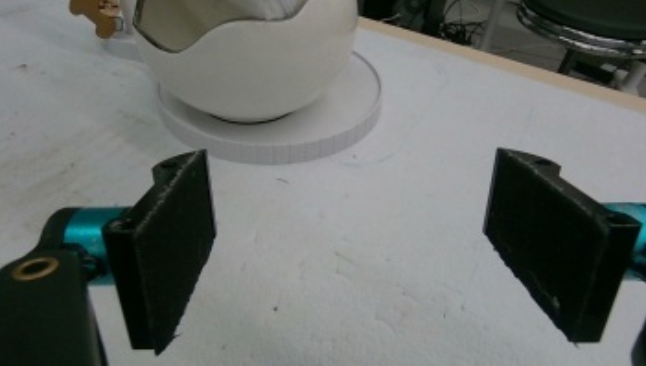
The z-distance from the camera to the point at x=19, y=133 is 0.259 m.
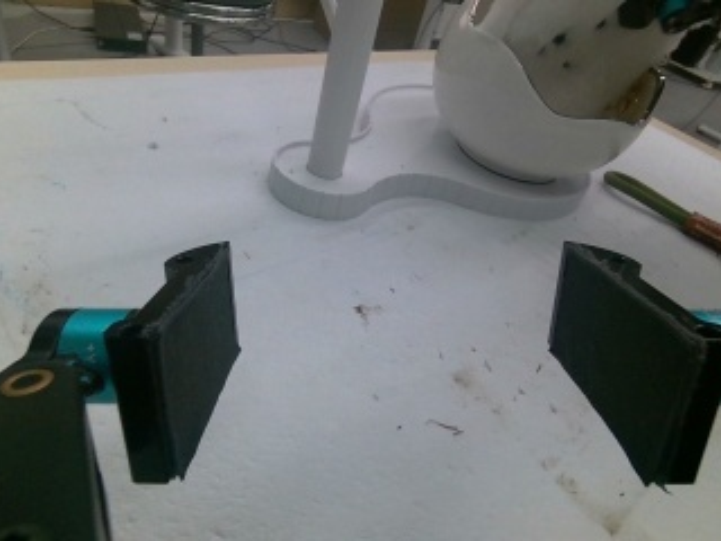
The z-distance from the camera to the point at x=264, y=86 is 0.369 m.
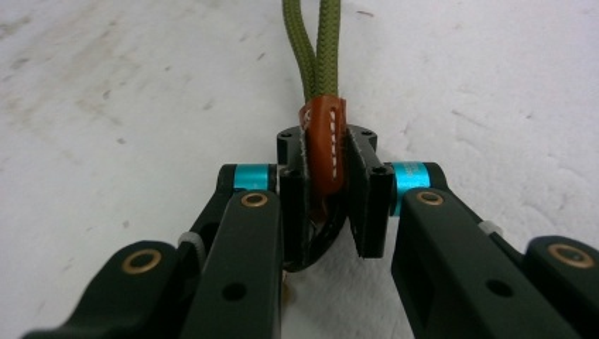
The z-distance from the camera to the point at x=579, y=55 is 0.118 m.
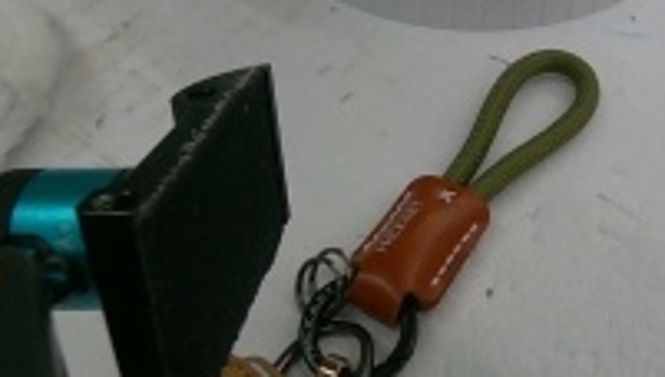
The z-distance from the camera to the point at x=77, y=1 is 0.273 m.
